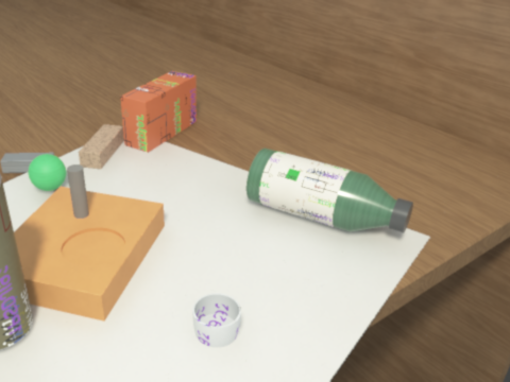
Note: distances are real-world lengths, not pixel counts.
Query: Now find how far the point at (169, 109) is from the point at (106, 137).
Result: 8.7 cm
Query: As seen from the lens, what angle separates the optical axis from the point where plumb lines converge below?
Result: 59°
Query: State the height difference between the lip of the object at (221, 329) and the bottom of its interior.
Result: 1.9 cm
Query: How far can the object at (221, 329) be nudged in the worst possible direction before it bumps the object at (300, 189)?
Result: 14.2 cm
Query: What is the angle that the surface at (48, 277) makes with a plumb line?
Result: 89°
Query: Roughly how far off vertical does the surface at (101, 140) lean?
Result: 89°
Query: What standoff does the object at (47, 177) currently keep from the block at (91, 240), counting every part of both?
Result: 2.7 cm
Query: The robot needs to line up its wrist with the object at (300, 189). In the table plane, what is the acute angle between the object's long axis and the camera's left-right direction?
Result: 27°
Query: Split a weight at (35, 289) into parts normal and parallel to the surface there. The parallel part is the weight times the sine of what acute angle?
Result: 90°
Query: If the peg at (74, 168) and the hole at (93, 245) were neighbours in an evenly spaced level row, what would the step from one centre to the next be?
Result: 5.2 cm
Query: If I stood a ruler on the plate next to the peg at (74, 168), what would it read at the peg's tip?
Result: 4.9 cm
